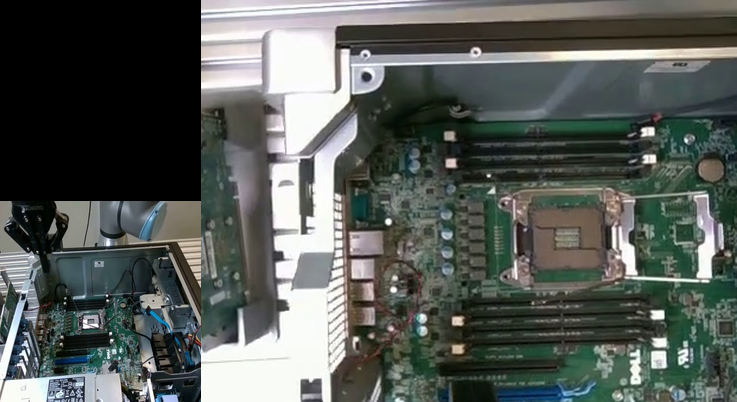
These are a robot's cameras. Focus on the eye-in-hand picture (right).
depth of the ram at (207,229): 29.9 cm.
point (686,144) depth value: 37.6 cm.
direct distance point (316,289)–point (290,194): 19.1 cm.
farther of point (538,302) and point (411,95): Point (538,302).
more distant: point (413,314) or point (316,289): Point (413,314).
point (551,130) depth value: 36.8 cm.
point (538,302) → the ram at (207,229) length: 24.2 cm.
